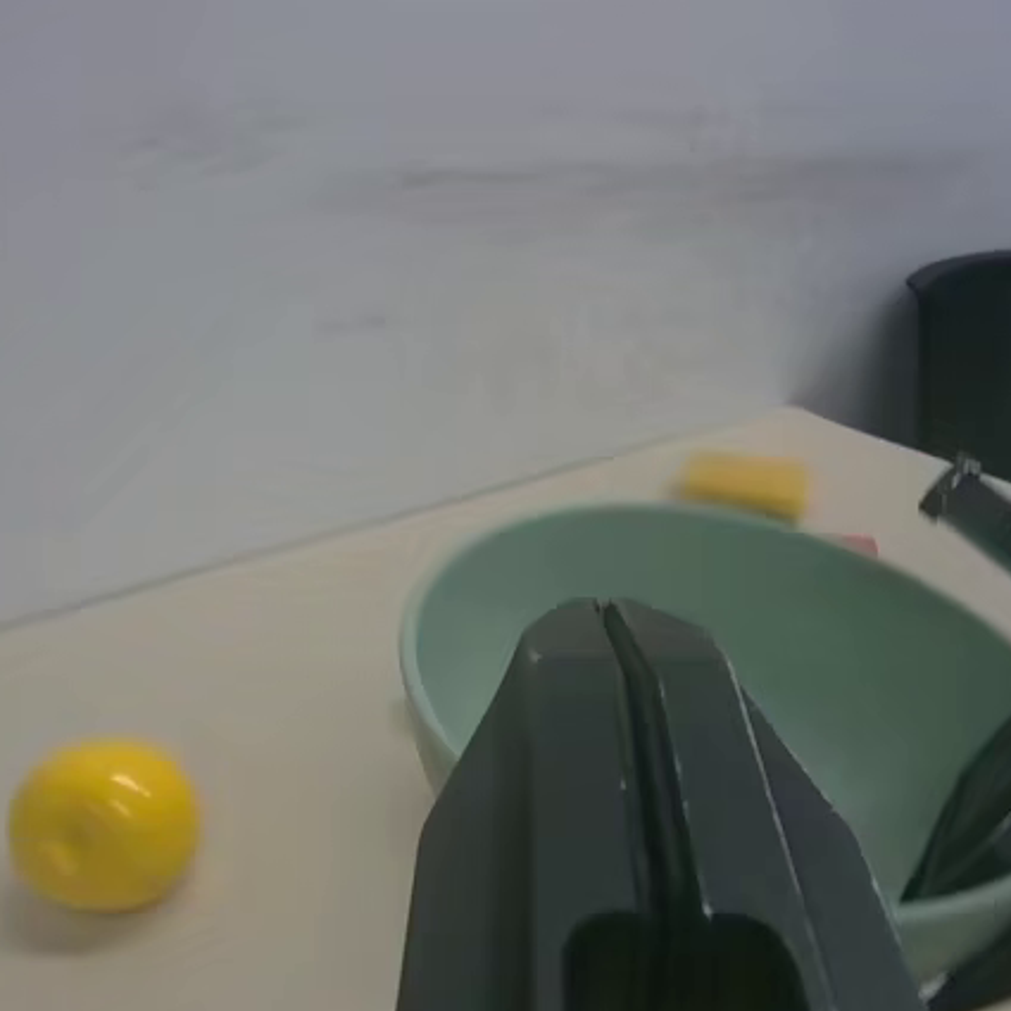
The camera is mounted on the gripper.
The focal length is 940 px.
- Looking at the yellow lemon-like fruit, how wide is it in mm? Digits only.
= 68
